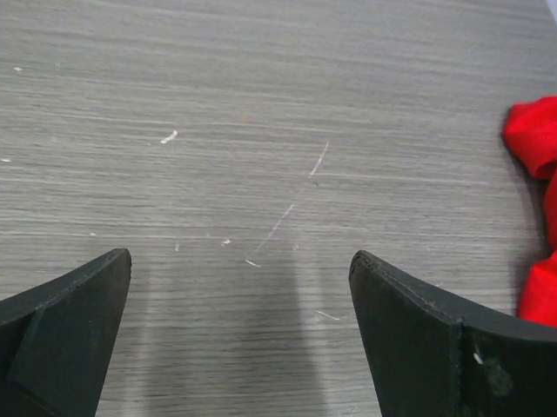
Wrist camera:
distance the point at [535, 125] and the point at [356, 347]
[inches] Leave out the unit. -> 7.9
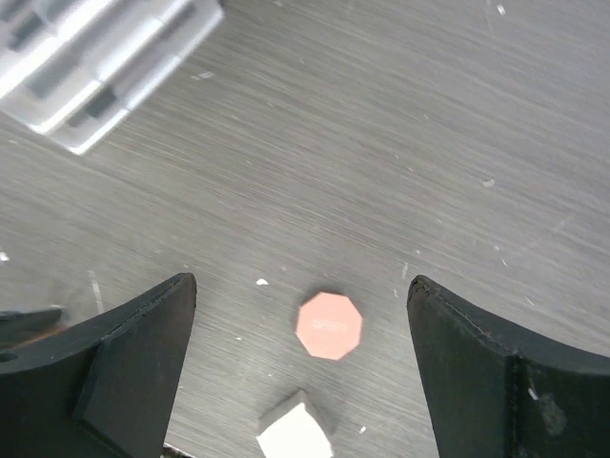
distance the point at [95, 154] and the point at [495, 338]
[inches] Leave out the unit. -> 18.5
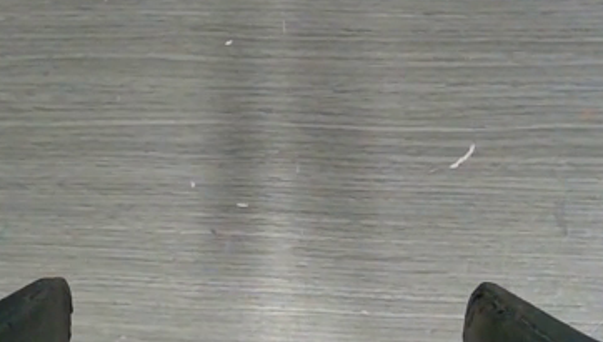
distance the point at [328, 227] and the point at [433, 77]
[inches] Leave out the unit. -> 2.8
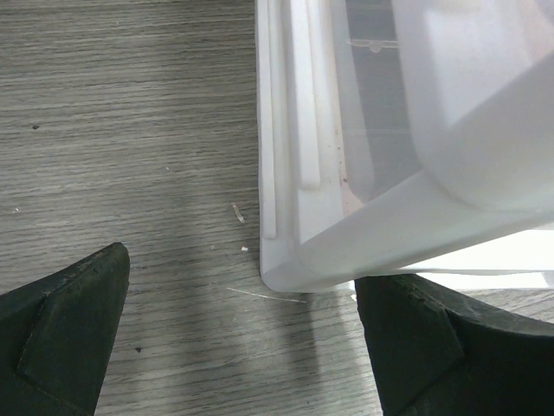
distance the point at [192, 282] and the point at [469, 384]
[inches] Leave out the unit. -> 4.6
